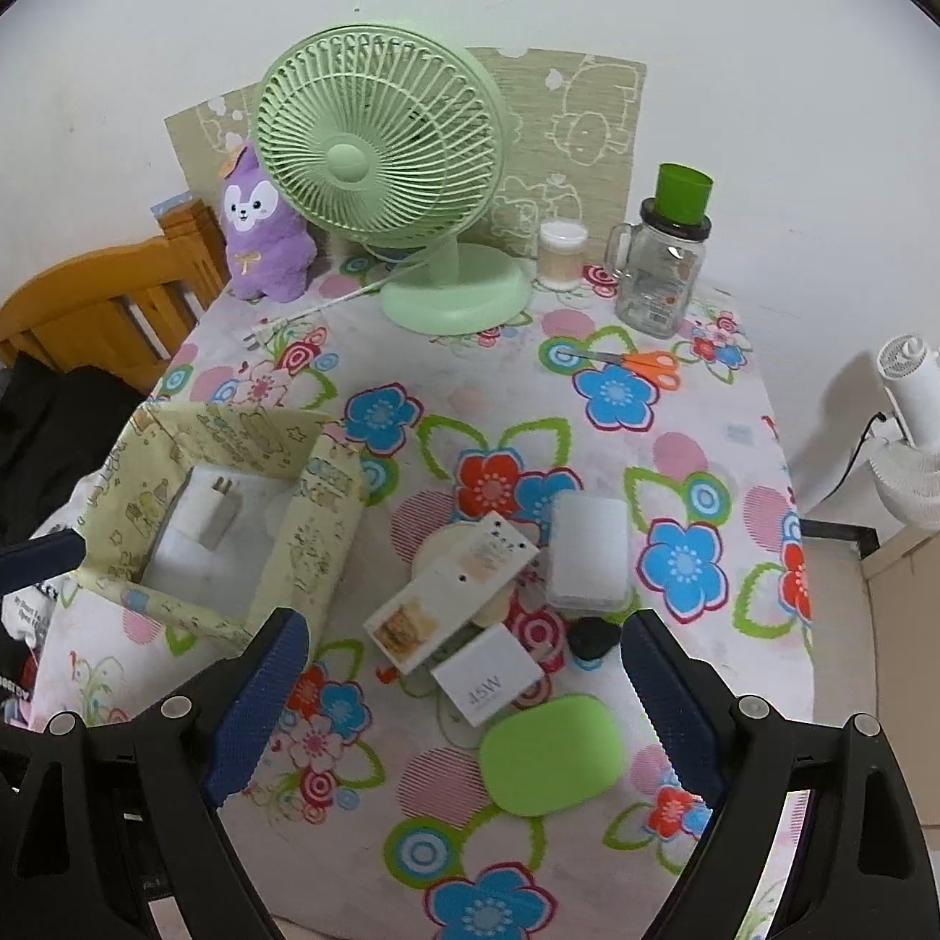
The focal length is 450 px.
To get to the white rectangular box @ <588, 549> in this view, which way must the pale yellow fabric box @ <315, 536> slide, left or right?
right
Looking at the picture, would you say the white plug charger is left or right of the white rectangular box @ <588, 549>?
left
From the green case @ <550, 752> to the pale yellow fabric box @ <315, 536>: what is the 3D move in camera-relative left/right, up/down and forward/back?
left 5.8 inches, then up 5.5 inches, then forward 0.6 inches
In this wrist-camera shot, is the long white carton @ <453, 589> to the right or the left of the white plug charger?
right
